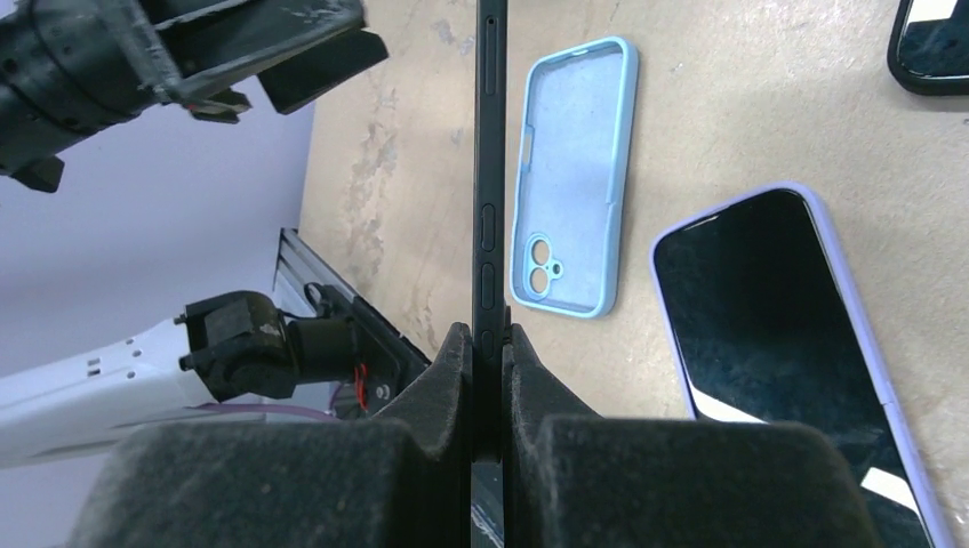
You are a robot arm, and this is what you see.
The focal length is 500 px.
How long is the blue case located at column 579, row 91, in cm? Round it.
15 cm
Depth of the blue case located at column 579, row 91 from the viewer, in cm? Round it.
29 cm
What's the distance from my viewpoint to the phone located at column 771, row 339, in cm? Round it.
20 cm
